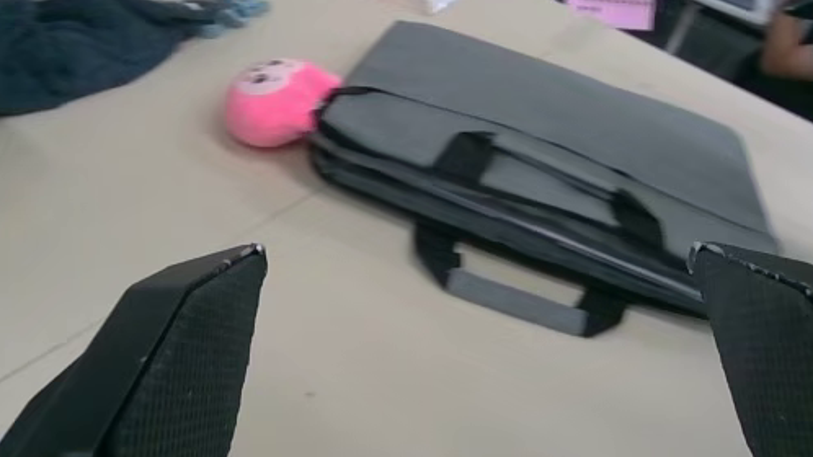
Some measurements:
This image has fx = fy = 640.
| distance from camera to the pink plush @ (275, 98) | 0.497 meters. |
| width of the pink plush @ (275, 98) in scene | 0.075 meters. |
